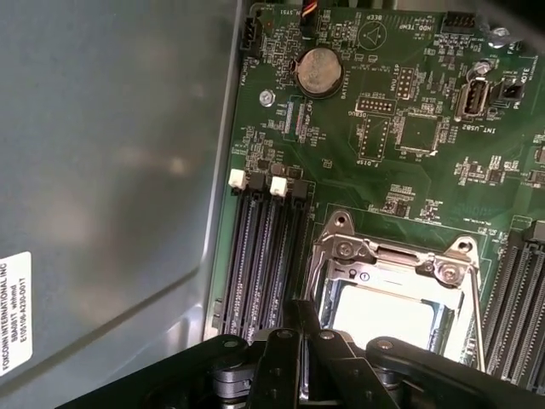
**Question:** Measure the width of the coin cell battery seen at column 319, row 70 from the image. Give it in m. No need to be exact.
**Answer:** About 0.02 m.

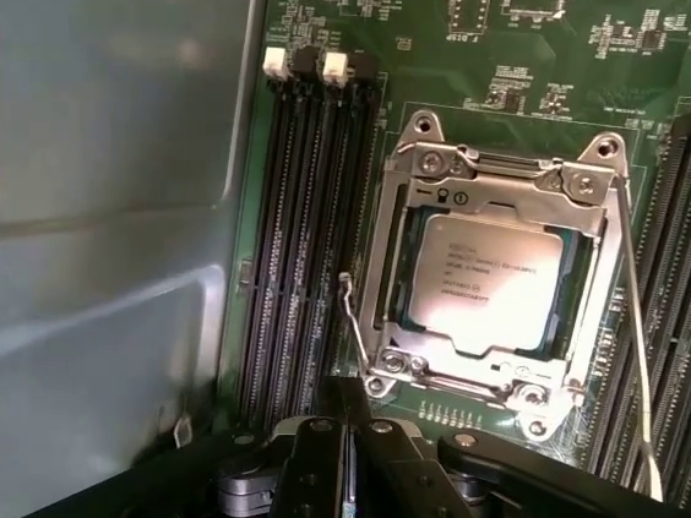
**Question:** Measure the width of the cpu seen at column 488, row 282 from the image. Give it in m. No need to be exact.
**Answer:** About 0.04 m.

